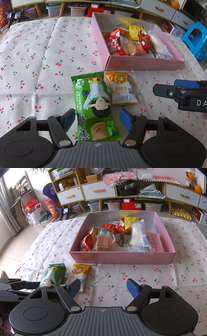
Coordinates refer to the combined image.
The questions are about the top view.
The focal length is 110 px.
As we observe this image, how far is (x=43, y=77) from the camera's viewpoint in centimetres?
19.6

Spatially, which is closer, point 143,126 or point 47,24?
point 143,126

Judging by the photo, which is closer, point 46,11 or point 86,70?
point 86,70

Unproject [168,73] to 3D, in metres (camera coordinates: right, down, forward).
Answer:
(0.187, -0.032, 0.281)

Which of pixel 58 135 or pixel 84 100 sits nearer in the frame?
pixel 58 135

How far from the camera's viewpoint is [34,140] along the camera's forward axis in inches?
2.08

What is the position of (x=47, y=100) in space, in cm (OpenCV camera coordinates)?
(-9.8, 2.9, 17.4)

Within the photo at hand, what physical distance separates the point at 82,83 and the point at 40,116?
9.2 cm

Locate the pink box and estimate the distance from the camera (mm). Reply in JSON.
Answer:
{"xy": [143, 64], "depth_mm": 236}

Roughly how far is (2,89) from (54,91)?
0.123 meters

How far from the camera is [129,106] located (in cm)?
19.8

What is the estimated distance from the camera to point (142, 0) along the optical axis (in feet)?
2.675

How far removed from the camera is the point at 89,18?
34.7cm

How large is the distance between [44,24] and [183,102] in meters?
0.403

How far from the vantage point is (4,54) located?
20.2 centimetres

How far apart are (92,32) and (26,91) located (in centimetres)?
23.8

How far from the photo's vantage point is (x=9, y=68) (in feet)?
0.615

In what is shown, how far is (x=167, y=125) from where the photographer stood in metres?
0.081
